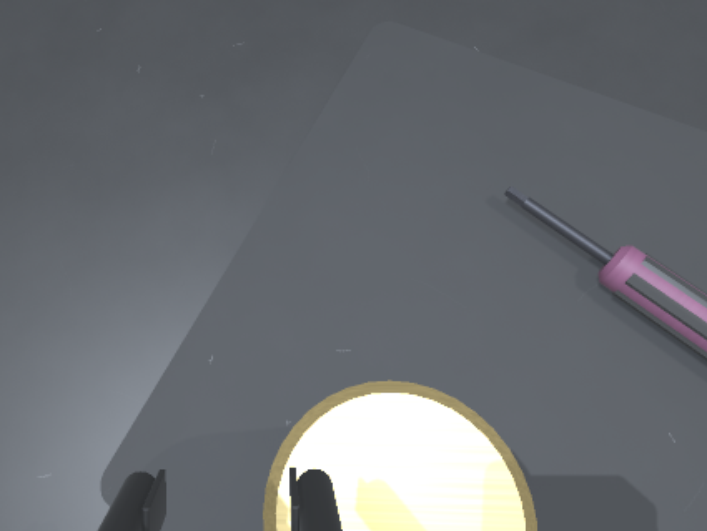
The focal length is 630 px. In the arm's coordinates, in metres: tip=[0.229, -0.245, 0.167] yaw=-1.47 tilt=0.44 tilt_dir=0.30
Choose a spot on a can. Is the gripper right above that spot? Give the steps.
Can: pixel (411, 493)
Spot straight below the gripper: (291, 493)
Error right in the image ≈ 0.041 m
Error up in the image ≈ -0.001 m
Image right, in the arm's axes = (cos(yaw), sin(yaw)) = (cos(-1.47), sin(-1.47)) = (0.101, -0.995)
Image up, in the arm's axes = (-sin(yaw), cos(yaw)) = (0.995, 0.101)
Move = error right × image right + error up × image up = 0.041 × (0.101, -0.995) + (-0.001) × (0.995, 0.101) = (0.003, -0.041) m
Goal = tip + move = (0.229, -0.245) + (0.003, -0.041) = (0.232, -0.286) m
Length of the move = √(0.003² + (-0.041)²) = 0.041 m
Lined up (within 0.02 m)? 0.041 ≥ 0.02, so no
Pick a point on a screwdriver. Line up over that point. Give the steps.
Screwdriver: pixel (679, 308)
Spot straight below the gripper: (291, 493)
Error right in the image ≈ 0.168 m
Error up in the image ≈ 0.068 m
Image right, in the arm's axes = (cos(yaw), sin(yaw)) = (cos(-1.47), sin(-1.47)) = (0.101, -0.995)
Image up, in the arm's axes = (-sin(yaw), cos(yaw)) = (0.995, 0.101)
Move = error right × image right + error up × image up = 0.168 × (0.101, -0.995) + 0.068 × (0.995, 0.101) = (0.085, -0.160) m
Goal = tip + move = (0.229, -0.245) + (0.085, -0.160) = (0.314, -0.405) m
Length of the move = √(0.085² + (-0.160)²) = 0.181 m
Lined up before moving (within 0.02 m)? 0.181 ≥ 0.02, so no
